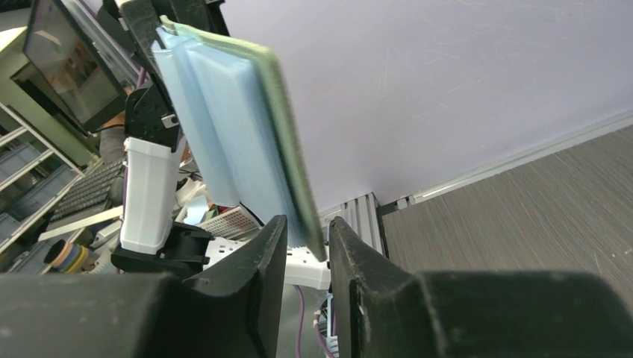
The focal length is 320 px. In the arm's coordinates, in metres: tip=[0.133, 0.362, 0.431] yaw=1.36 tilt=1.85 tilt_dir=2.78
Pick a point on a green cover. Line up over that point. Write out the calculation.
Green cover: at (242, 48)
Spot straight below the gripper: (309, 227)
Gap right in the picture ~ 0.011 m (as if seen from straight overhead; perspective puts the point's pixel left of the landing spot)
Gap up in the picture ~ 0.026 m
Picture right, in the arm's axes = (cos(yaw), sin(yaw)) = (cos(1.36), sin(1.36)) = (0.209, 0.978)
Picture up, in the arm's axes = (-sin(yaw), cos(yaw)) = (-0.978, 0.209)
Move = gap right * picture right + gap up * picture up = 0.011 * (0.209, 0.978) + 0.026 * (-0.978, 0.209) = (-0.023, 0.016) m
New position = tip + move = (0.133, 0.362) + (-0.023, 0.016) = (0.110, 0.378) m
Length of the move = sqrt((-0.023)**2 + 0.016**2) = 0.028 m
Lined up to begin with (within 0.02 m)? 0.028 >= 0.02, so no
